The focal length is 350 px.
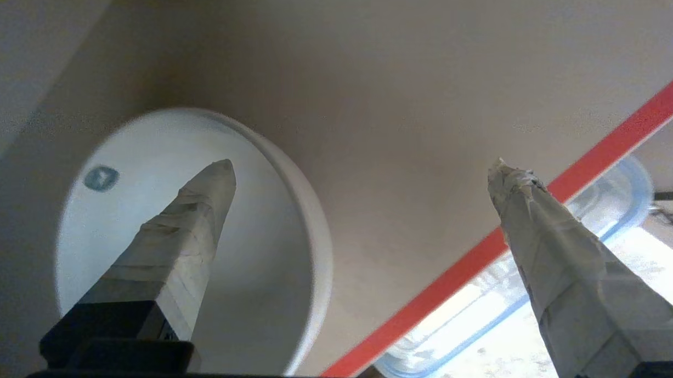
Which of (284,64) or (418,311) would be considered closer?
(418,311)

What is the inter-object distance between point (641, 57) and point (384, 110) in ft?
0.340

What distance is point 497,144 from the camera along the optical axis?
15.5 cm

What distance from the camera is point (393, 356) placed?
0.361 meters

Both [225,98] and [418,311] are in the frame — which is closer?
[418,311]

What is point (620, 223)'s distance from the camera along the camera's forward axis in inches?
11.61

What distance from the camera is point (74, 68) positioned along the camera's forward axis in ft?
0.791

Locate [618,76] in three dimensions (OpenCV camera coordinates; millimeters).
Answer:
(114, -45, 141)

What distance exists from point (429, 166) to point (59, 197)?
239 mm

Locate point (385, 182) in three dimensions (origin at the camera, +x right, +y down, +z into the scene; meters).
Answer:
(0.024, -0.003, 0.169)

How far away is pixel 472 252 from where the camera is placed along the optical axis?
153mm

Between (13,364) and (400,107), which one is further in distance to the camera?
(13,364)

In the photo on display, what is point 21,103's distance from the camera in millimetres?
248

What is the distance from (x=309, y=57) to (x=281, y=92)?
0.023m

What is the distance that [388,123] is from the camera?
0.558ft

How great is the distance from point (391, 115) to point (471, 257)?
7.4 cm

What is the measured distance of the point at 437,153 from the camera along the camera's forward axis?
163mm

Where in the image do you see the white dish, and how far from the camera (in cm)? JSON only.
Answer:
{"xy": [122, 216], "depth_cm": 16.3}
